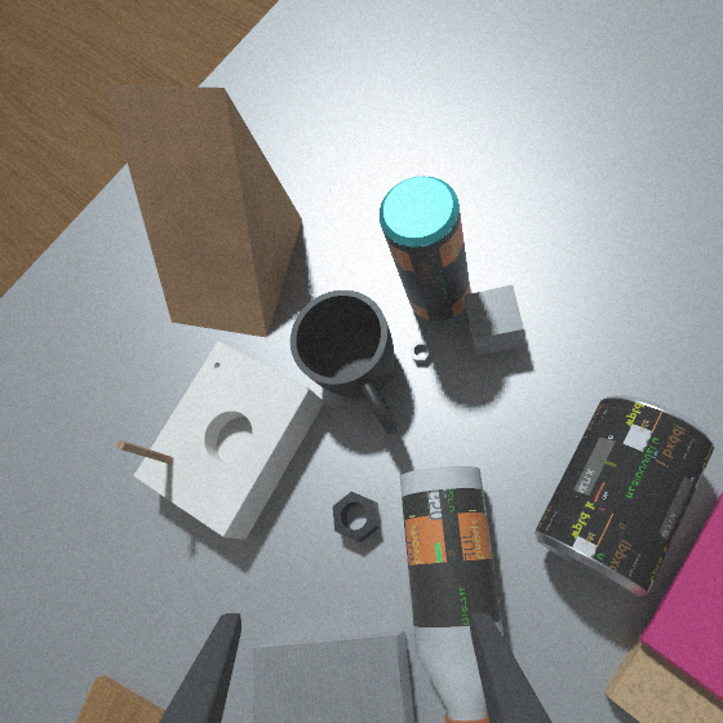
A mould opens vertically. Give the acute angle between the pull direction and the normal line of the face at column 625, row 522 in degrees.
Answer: 8 deg
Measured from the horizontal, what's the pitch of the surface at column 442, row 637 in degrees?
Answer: 16 deg
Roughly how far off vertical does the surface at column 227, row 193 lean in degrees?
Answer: 36 deg
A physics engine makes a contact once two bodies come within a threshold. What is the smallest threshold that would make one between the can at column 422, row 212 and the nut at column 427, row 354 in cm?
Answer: 2.0 cm
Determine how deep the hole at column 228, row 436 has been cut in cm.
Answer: 2.1 cm
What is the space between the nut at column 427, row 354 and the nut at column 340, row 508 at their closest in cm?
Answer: 11.7 cm
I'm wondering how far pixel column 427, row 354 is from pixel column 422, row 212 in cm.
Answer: 13.7 cm
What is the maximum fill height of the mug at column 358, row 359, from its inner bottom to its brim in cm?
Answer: 5.8 cm
